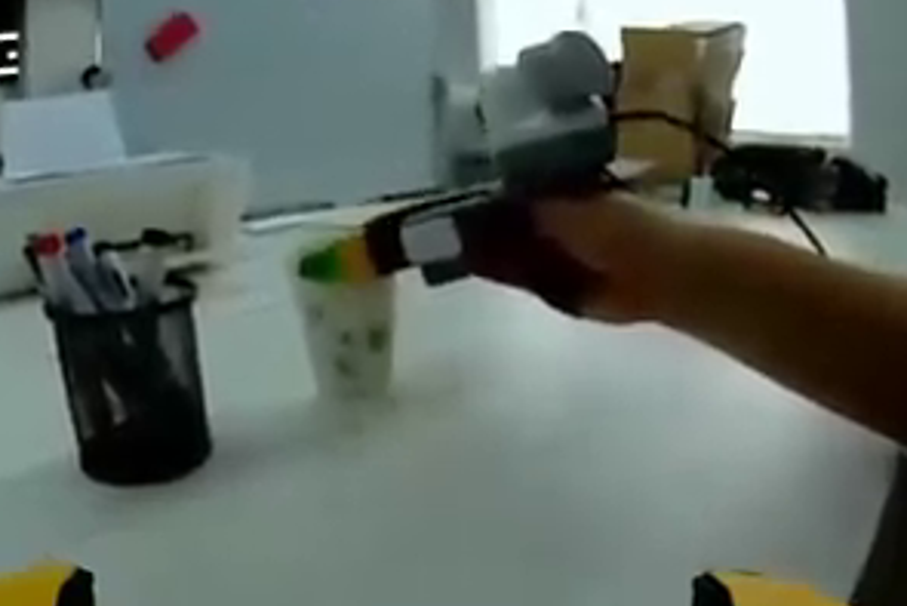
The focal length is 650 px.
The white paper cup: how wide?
about 5.4 centimeters
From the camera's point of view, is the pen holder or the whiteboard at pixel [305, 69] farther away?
the whiteboard
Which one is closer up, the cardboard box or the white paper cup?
the white paper cup
